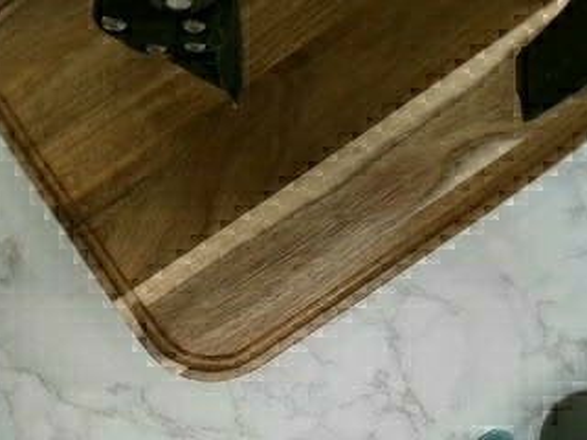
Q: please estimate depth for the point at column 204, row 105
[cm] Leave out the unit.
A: 38.3
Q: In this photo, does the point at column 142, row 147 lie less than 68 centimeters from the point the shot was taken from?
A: yes
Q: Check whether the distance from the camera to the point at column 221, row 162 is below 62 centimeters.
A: yes
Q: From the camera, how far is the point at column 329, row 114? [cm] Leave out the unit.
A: 38.5
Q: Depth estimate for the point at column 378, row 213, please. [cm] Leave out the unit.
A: 38.2
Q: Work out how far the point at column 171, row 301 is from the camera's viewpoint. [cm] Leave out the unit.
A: 37.0
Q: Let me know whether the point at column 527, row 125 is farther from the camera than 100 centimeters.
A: no
